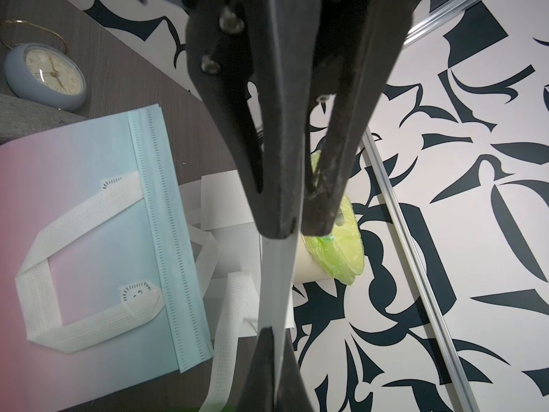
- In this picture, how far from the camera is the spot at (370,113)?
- 7.4 centimetres.
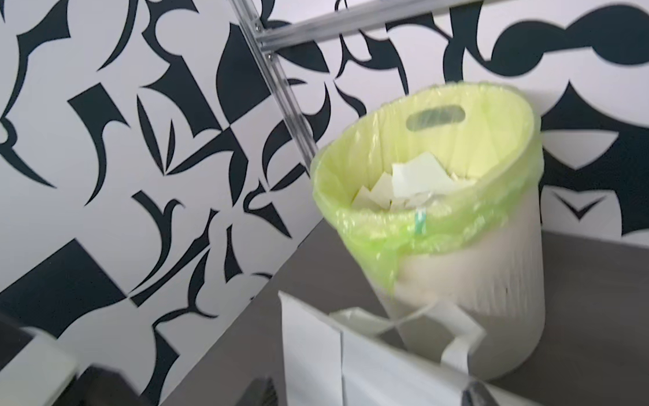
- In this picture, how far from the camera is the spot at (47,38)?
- 62.4 centimetres.
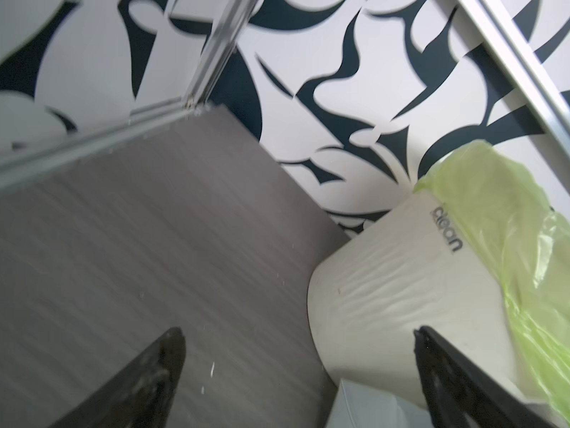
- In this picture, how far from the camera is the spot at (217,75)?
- 47.9 centimetres.
